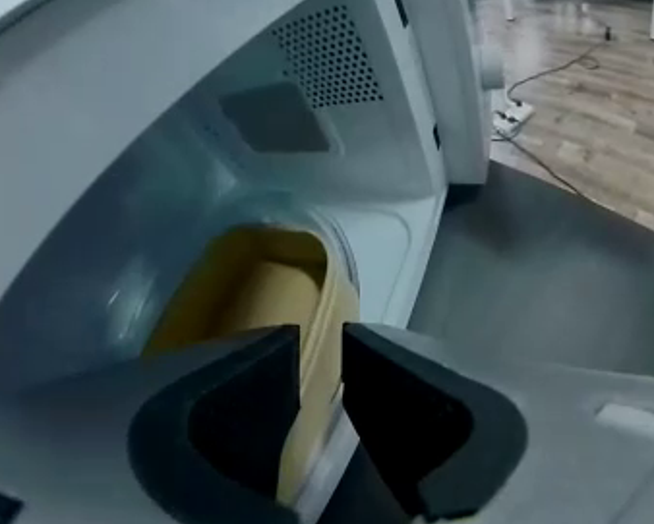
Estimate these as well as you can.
- What's the camera's distance to pixel x=242, y=68?
- ~183 millimeters
- What's the camera's distance to pixel x=413, y=254?
- ~219 millimeters
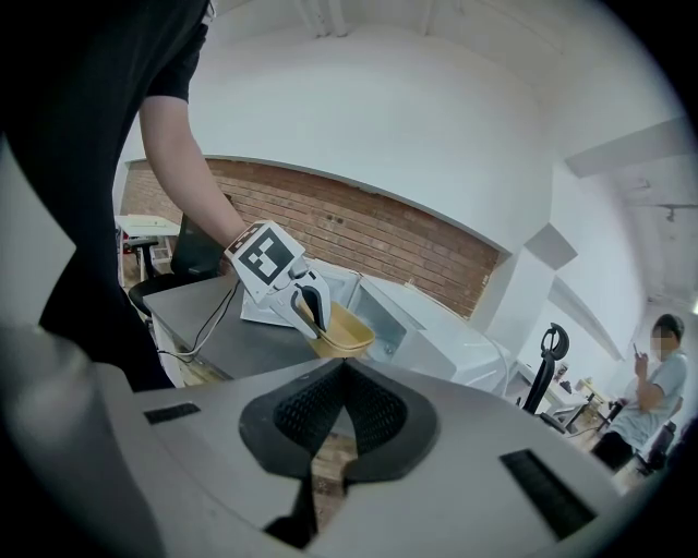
- What's the camera's distance to pixel x=351, y=350?
- ~273 millimeters
- What's the camera's distance to the microwave at x=430, y=332?
- ~264 millimeters
